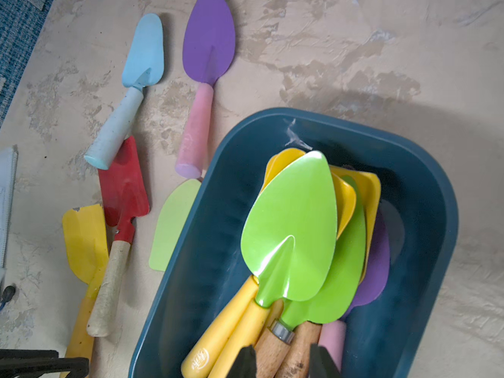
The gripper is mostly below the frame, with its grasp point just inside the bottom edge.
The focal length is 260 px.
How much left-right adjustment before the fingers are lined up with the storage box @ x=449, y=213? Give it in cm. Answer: 9.0 right
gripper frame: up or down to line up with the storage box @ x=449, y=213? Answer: up
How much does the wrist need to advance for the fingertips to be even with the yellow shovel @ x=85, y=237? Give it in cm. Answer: 19.6
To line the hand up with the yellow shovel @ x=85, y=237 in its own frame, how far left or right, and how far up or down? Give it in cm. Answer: 23.3 left, then 6.7 down
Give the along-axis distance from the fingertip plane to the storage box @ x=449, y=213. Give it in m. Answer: 0.062
